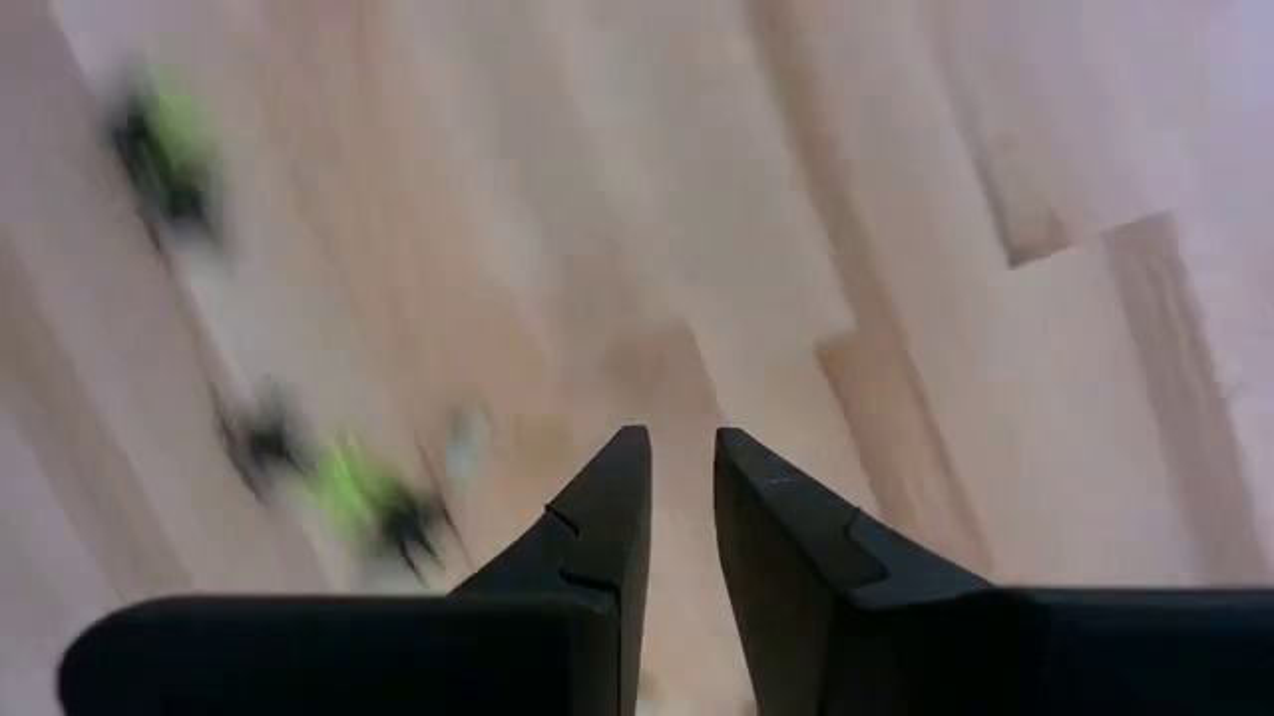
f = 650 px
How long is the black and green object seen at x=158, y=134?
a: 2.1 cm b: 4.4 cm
b
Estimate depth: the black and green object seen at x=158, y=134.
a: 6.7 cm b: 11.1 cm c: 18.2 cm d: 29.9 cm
c
